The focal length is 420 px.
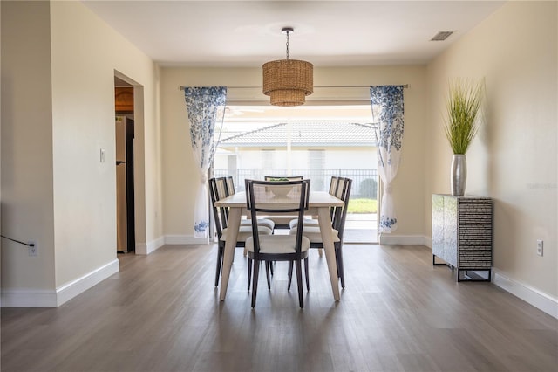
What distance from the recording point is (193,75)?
5668 mm

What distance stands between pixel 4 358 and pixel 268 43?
365cm

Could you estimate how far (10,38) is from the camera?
307 centimetres

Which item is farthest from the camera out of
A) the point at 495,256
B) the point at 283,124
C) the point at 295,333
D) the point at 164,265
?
the point at 283,124

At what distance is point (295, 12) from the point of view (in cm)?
370

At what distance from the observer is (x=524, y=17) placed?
3.26 meters

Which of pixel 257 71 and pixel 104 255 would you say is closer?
pixel 104 255

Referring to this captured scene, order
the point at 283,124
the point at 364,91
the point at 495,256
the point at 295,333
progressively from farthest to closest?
the point at 283,124
the point at 364,91
the point at 495,256
the point at 295,333

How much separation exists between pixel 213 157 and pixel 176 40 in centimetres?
171

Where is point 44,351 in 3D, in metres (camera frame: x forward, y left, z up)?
(2.30, 1.29, -0.91)

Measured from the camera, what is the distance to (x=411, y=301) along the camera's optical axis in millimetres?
3182

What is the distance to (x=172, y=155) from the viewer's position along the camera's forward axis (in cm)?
573

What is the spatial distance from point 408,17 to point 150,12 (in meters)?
2.32

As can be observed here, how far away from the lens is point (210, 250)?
529cm

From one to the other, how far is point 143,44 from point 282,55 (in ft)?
5.24

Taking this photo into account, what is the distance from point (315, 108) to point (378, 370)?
16.7 ft

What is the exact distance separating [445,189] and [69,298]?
13.1ft

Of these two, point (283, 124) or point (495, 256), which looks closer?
point (495, 256)

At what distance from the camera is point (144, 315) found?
288cm

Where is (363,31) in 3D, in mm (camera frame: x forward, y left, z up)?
(4203, -844, 1544)

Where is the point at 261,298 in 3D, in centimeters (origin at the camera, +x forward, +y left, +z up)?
(327, 14, -87)

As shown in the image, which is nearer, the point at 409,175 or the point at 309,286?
the point at 309,286

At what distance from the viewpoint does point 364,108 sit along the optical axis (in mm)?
6465
